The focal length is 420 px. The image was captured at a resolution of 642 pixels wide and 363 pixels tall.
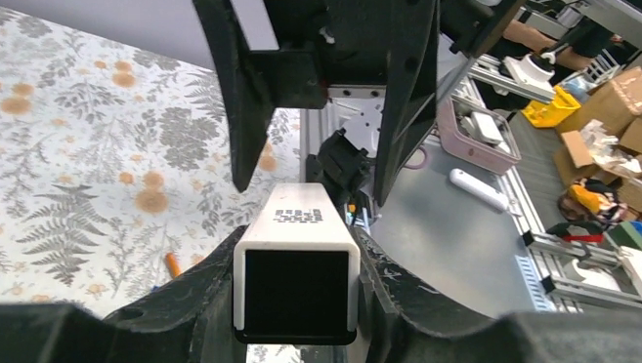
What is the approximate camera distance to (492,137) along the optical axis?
1041 millimetres

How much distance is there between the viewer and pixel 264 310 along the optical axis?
0.097 metres

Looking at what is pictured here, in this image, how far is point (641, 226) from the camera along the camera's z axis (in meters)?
2.815

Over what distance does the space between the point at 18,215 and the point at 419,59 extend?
549 millimetres

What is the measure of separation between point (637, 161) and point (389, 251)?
3.088m

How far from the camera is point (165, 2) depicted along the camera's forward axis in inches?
31.41

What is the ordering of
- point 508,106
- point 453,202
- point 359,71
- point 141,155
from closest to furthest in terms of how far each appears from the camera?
point 359,71 → point 141,155 → point 453,202 → point 508,106

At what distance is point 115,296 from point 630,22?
3.616 ft

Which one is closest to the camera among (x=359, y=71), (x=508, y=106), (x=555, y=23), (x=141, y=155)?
(x=359, y=71)

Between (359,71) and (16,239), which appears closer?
(359,71)

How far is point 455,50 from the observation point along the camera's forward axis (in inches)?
21.80

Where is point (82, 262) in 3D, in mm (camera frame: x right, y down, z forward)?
(-302, 103, 520)

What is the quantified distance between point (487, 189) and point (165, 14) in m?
0.767

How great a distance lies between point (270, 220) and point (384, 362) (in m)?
0.052

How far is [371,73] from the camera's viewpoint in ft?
0.917

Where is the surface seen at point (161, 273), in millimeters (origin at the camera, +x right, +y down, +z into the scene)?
(-212, 123, 552)

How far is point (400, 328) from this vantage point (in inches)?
2.65

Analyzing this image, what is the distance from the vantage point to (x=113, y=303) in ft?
1.649

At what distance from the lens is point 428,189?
89.8 cm

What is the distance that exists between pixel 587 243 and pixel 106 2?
111.9 centimetres

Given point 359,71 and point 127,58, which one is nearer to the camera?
point 359,71

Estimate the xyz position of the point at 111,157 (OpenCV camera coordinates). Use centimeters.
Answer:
(-32.5, -3.7, 64.1)

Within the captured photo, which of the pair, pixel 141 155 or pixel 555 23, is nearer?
pixel 141 155
